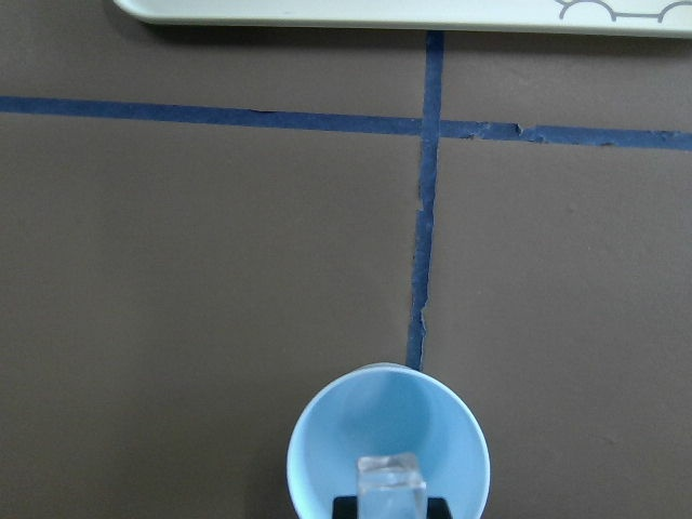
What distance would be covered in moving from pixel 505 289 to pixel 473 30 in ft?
0.481

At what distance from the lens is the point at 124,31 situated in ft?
0.960

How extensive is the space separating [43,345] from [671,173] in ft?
1.191

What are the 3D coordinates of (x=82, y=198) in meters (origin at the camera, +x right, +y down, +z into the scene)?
(-0.152, -0.034, 0.288)

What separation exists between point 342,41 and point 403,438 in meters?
0.222

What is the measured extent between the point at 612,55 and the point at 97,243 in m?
0.309

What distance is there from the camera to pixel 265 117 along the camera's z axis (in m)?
0.286

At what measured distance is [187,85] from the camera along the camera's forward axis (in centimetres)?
28.9

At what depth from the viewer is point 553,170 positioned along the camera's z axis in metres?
0.276

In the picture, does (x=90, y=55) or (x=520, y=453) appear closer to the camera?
(x=520, y=453)

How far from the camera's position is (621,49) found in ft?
0.911

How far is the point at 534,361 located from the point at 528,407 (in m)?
0.025

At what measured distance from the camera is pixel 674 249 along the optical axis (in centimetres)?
27.0

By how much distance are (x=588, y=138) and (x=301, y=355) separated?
199mm

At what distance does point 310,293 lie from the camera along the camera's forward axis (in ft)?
0.913

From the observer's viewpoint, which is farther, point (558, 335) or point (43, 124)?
point (43, 124)

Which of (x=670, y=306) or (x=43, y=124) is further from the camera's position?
(x=43, y=124)

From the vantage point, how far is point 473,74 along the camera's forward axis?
0.281 meters

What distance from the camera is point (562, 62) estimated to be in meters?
0.279

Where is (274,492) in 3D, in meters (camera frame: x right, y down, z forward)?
(-0.040, 0.128, 0.272)

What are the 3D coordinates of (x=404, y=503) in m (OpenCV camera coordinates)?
(0.017, 0.072, 0.147)
